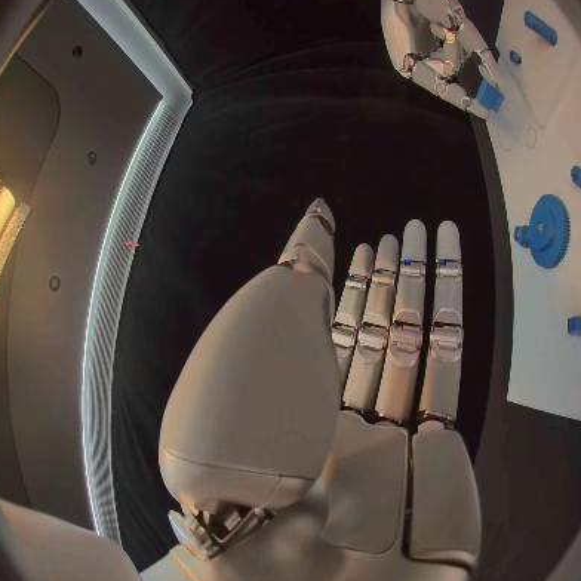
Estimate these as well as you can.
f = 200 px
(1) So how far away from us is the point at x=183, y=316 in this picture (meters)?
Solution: 0.699 meters
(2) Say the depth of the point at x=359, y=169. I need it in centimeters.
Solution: 54.9 centimeters
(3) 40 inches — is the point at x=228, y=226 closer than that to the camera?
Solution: Yes
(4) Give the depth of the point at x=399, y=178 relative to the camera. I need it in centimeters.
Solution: 49.8 centimeters
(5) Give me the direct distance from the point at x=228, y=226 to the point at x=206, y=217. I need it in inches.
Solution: 5.4 inches
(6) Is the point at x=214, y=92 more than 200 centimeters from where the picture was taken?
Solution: No
